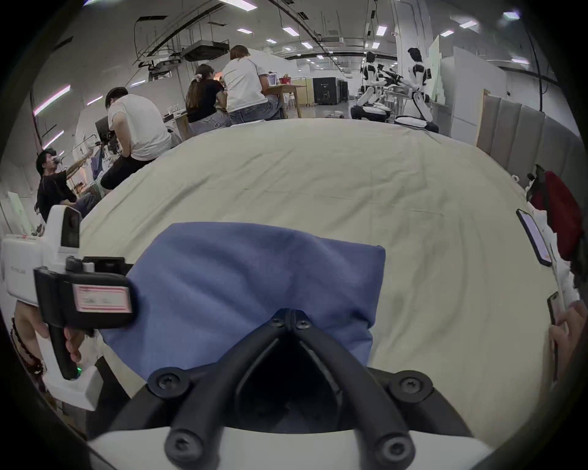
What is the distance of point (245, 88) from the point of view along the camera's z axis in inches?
39.91

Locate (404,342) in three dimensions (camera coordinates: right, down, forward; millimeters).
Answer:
(89, 86, 105)

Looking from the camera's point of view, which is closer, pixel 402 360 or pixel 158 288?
pixel 402 360

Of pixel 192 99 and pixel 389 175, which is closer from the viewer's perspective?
pixel 389 175

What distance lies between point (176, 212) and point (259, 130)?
0.623m

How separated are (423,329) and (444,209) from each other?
7.90 inches

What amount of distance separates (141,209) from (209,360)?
41.2cm

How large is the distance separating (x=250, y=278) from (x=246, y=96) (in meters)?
1.493

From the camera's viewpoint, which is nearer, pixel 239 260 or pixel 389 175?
pixel 239 260

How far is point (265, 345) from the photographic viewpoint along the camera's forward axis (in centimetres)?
6.9

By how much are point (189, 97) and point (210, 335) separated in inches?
71.50

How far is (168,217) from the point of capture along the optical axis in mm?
269

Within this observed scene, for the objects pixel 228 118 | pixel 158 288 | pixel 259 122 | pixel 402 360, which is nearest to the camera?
pixel 402 360

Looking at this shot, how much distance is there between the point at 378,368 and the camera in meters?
0.095

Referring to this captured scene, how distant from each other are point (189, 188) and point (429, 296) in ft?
1.477

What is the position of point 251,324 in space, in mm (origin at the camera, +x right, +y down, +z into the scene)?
(-31, 66, 117)

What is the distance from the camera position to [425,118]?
5.600 ft

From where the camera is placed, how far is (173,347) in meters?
0.098

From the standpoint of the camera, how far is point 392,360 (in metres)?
0.097

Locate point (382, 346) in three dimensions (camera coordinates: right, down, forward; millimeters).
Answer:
(69, 87, 107)

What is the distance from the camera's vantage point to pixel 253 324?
0.117 meters

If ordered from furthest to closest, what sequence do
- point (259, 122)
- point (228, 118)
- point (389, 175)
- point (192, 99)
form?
point (228, 118) → point (192, 99) → point (259, 122) → point (389, 175)

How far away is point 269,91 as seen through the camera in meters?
1.237
